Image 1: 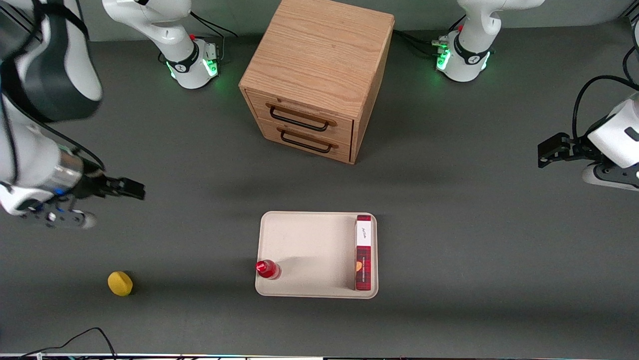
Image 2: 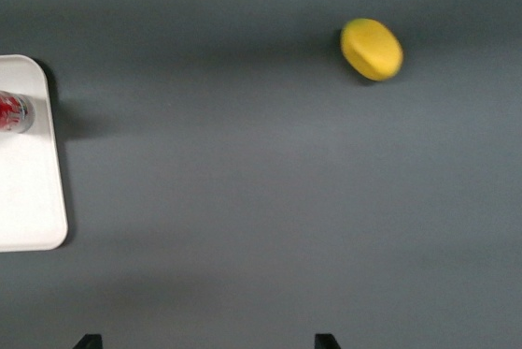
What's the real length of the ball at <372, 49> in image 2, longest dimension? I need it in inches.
Around 3.5 in, longest side.

